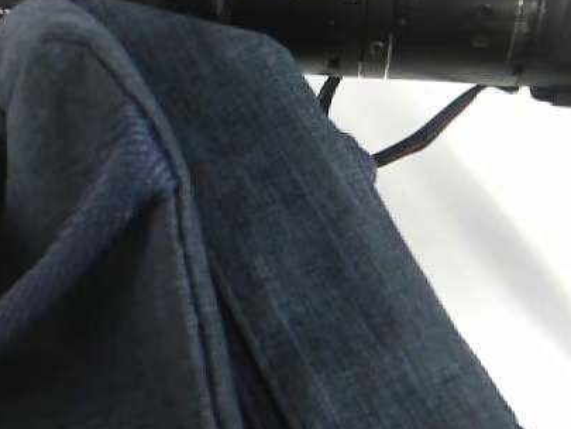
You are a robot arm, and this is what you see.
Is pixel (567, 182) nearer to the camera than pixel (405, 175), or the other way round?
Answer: pixel (405, 175)
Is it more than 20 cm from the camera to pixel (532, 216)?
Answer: Yes
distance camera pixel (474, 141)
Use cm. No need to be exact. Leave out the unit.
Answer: 47
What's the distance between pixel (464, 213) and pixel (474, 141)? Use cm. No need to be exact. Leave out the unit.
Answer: 5
